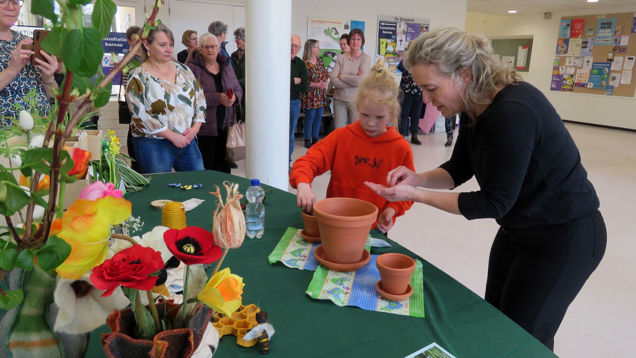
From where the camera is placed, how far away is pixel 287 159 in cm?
296

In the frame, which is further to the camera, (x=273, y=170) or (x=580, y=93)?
(x=580, y=93)

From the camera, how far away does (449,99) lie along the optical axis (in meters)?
1.20

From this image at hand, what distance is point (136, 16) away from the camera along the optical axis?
5480 mm

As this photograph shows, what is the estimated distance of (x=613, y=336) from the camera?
205 centimetres

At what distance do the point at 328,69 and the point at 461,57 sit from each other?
5293 mm

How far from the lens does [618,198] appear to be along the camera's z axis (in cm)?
423

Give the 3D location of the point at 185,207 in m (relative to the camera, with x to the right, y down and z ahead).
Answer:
(-0.51, 0.11, 1.62)

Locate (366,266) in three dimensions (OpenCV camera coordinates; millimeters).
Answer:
(136, 245, 1191)

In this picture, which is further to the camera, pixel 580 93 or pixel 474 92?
pixel 580 93

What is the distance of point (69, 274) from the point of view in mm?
498

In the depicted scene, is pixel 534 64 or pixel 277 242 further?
pixel 534 64

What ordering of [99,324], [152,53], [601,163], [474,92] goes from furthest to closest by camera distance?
[601,163]
[152,53]
[474,92]
[99,324]

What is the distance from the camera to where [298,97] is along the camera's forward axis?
4.97 m

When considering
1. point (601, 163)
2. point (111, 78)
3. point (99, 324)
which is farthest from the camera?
point (601, 163)

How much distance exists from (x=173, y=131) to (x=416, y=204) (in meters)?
2.37

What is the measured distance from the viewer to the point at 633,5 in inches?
322

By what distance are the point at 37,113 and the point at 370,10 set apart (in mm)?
6722

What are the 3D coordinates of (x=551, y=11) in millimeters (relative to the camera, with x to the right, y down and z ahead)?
(5269, -3772, 9523)

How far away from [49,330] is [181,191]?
1.27 m

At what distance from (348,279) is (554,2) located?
9432mm

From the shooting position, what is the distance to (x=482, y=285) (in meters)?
2.46

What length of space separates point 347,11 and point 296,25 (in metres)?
0.95
